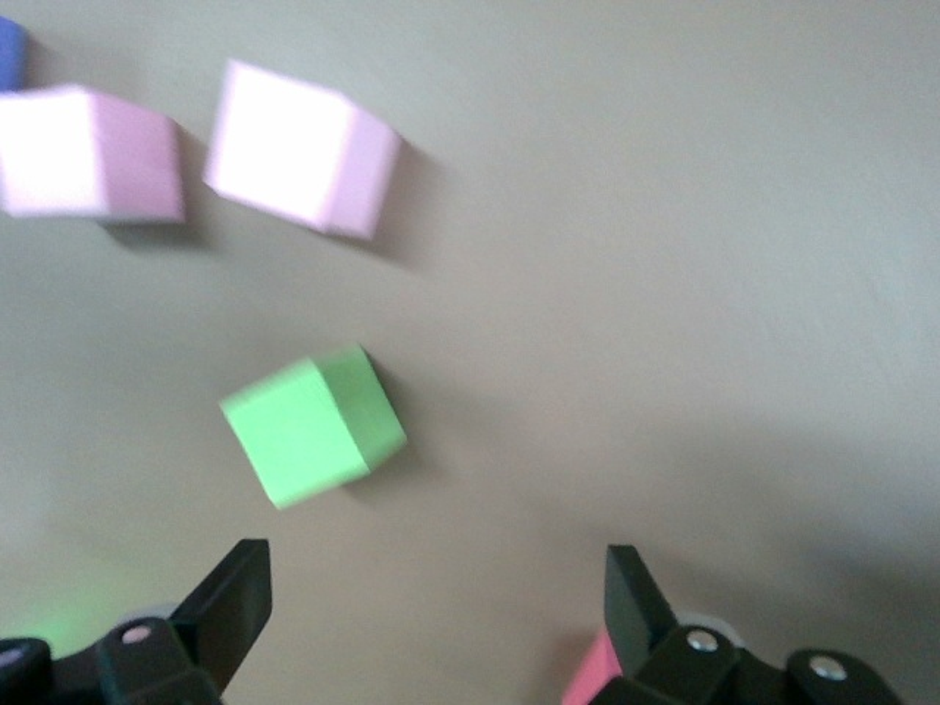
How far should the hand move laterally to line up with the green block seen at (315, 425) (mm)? Left 70 mm.
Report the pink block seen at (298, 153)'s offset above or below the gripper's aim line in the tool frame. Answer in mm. Up 148 mm.
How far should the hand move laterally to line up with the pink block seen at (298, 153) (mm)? Left 71 mm.
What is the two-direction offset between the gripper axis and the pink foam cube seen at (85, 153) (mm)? Left 187 mm; up 155 mm.
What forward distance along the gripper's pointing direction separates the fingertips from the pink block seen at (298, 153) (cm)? About 11 cm.
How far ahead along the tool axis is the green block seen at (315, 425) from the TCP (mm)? About 123 mm.
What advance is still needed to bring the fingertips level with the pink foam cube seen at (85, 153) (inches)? About 5 in.
